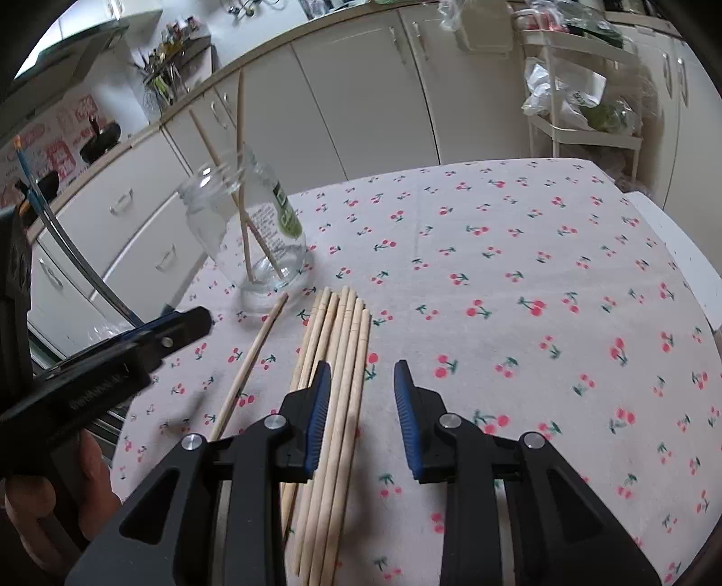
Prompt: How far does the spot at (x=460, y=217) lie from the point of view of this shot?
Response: It's 8.9 in away.

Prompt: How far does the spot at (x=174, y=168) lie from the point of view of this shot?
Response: It's 41.1 in away.

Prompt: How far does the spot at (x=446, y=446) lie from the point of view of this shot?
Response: It's 2.8 in away.

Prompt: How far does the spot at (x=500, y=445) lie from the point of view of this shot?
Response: It's 2.8 in away.

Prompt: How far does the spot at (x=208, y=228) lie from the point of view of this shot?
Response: It's 7.1 in away.

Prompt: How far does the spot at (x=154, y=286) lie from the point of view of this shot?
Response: It's 37.4 in away.

